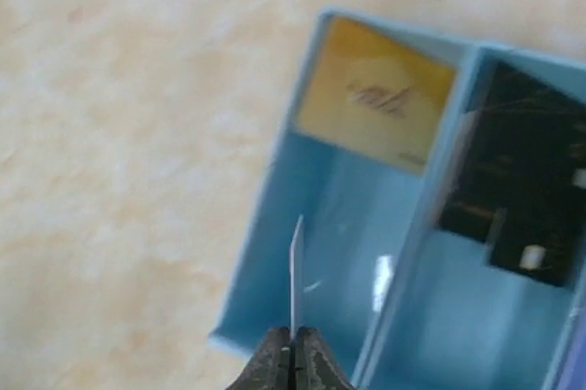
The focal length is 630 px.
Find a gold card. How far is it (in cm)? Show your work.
Location: (381, 86)
Opposite edges: (356, 152), (395, 43)
Size in pixels = sqrt((395 - 356)**2 + (152 - 43)**2) = 116 px
True size ~ 5.4 cm
Depth = focal length * true size / size in pixels = 630 * 5.4 / 116 = 29.3 cm
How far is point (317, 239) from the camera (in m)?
0.36
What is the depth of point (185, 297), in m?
0.39
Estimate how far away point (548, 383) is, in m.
0.26
